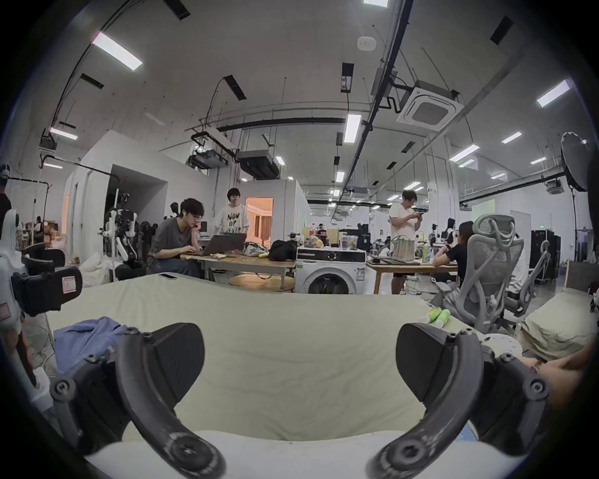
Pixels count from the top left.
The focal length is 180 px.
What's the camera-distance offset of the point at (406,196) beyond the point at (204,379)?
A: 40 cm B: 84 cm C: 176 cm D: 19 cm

C

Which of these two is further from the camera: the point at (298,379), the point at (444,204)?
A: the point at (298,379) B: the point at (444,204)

B

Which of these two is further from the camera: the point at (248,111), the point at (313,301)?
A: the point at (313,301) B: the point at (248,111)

B

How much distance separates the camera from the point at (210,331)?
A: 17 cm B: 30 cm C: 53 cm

C

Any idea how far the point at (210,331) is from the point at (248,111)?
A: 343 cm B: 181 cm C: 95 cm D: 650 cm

D

